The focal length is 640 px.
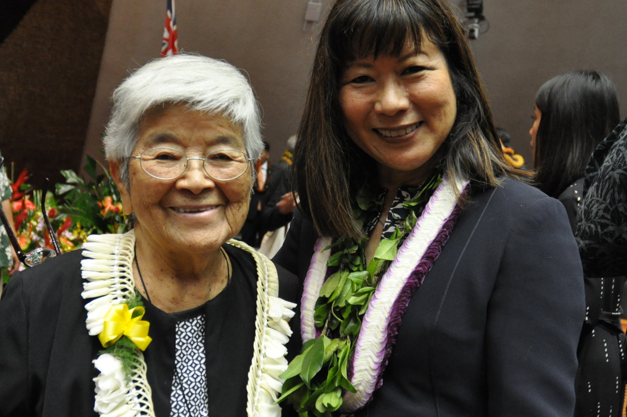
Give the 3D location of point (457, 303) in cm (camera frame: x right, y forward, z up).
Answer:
(24, 110, -16)

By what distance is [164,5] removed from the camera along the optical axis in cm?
796

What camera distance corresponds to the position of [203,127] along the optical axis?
3.99 ft

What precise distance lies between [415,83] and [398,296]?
0.39m

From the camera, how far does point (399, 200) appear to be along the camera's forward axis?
1.30m

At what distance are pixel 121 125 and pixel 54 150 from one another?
8297mm

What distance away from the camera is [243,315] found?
1345mm

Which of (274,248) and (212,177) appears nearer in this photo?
(212,177)

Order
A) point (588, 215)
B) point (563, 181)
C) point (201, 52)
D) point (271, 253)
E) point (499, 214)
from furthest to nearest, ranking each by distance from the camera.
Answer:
point (201, 52) > point (271, 253) > point (563, 181) > point (588, 215) > point (499, 214)

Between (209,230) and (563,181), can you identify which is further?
(563,181)

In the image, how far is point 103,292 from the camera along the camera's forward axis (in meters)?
1.20

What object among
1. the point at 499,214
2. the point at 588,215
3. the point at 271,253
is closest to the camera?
the point at 499,214

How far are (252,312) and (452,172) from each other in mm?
510

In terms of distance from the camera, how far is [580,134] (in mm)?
2381

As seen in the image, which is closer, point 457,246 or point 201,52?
point 457,246

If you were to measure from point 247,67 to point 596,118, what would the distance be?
284 inches

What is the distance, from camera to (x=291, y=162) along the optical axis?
4.77 feet

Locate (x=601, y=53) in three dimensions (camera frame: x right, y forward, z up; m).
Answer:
(4.00, 9.29, 2.16)

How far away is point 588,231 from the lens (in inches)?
61.0

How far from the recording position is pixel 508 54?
9226mm

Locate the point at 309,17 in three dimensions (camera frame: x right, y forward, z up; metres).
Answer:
(-0.06, 8.44, 2.50)

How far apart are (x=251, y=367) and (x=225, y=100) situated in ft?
1.75

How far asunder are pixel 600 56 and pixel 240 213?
30.6ft
